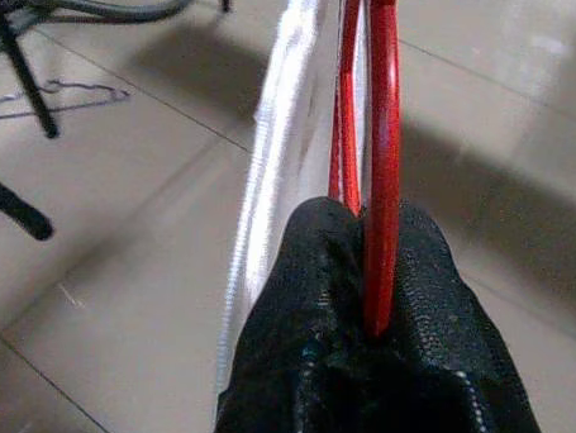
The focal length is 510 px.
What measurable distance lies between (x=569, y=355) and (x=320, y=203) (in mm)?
946

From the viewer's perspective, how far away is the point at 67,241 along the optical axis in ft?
3.119

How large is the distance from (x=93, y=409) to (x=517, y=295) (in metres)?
0.733

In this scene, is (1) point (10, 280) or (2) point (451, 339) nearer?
(2) point (451, 339)

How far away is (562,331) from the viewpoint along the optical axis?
2.888 ft

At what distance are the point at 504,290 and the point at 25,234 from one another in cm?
88.1

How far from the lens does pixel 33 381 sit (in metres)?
0.830

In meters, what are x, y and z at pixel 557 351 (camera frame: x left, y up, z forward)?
(-0.467, -0.233, 0.865)

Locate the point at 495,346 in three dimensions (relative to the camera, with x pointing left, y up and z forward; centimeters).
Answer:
(-2.5, -1.5, 6.0)

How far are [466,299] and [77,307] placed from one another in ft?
3.006

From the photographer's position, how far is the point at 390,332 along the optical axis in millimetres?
61

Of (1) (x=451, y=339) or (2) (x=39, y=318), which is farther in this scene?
(2) (x=39, y=318)

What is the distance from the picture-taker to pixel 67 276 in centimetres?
91.5

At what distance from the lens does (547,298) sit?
907mm

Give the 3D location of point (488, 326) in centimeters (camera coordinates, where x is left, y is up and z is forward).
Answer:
(-2.5, -1.4, 6.2)

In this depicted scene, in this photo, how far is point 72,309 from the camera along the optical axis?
2.907ft

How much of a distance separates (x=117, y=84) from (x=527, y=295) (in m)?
0.992

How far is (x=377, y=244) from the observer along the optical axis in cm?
6.2

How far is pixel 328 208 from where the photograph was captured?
8.0cm

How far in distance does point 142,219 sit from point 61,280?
0.559ft
